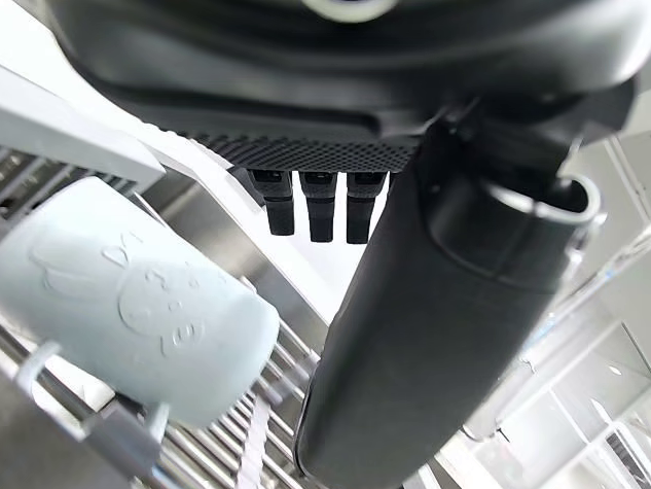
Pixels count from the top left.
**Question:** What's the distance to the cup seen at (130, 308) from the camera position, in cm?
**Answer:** Measured from the camera, the cup seen at (130, 308) is 13 cm away.

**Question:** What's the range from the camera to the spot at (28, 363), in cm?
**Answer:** The z-distance from the camera to the spot at (28, 363) is 11 cm.

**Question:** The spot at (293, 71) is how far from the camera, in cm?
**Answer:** The spot at (293, 71) has a depth from the camera of 4 cm.

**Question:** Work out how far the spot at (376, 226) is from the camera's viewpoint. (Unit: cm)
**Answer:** The depth of the spot at (376, 226) is 6 cm.

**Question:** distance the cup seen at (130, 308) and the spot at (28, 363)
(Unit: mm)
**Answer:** Going straight from the cup seen at (130, 308) to the spot at (28, 363) covers 36 mm.

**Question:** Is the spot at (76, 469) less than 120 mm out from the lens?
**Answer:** yes

